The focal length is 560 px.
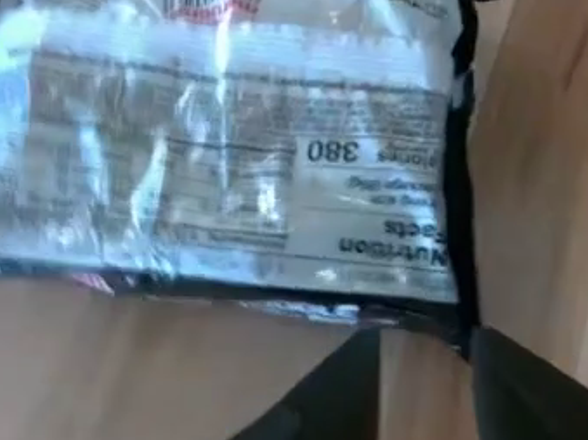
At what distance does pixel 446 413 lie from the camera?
0.442ft

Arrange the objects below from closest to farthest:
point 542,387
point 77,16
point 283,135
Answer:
point 542,387 → point 283,135 → point 77,16

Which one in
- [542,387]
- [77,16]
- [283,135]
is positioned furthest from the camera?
[77,16]

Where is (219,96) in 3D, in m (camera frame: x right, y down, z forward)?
(-0.017, -0.029, 0.141)

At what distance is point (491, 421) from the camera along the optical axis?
3.22 inches

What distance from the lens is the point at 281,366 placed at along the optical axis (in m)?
0.147

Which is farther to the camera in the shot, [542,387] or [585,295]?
[585,295]

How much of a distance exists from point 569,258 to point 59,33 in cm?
14.5

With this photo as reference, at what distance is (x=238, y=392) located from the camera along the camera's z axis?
14.7 centimetres

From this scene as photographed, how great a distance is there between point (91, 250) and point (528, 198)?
0.113 metres

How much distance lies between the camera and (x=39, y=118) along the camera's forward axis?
0.151 m

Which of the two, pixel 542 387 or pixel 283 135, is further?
pixel 283 135

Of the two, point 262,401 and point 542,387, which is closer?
point 542,387

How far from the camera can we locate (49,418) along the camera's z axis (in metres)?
0.154

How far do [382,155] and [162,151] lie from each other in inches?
2.01

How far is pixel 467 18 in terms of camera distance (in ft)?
0.481

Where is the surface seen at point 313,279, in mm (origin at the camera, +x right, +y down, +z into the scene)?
(4, 13, 119)

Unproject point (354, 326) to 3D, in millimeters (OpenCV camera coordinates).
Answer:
(16, 28, 148)

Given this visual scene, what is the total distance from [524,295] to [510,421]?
0.250 ft

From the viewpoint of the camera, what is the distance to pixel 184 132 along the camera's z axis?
5.45 inches

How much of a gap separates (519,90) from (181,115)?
9.9 centimetres

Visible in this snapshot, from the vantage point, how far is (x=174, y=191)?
0.432 ft

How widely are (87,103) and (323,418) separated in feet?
0.369
